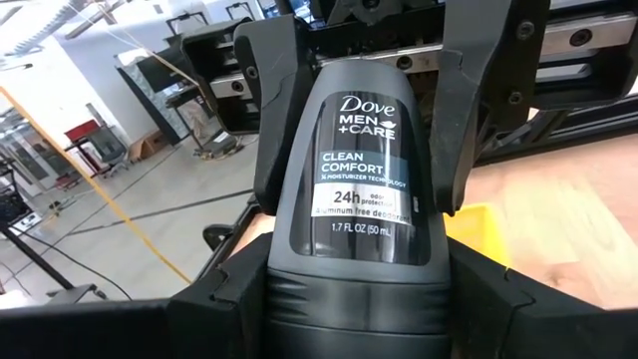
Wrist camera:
Q: From the camera's viewpoint, is the spot at (267, 309) closer in than the spot at (215, 83)? True or false?
A: true
Q: Give me the range from the camera to the spot at (621, 258).
A: 0.289 metres
Q: I'd like the distance from the camera to the dark Dove deodorant bottle at (363, 171).
A: 0.078 metres
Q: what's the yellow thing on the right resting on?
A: a light wooden surface
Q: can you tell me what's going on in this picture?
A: a dark dove men+care deodorant is held up close between black gripper parts, with a wooden surface and a cluttered workshop-like room behind it.
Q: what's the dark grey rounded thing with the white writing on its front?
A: it's a dove men+care clean comfort deodorant.
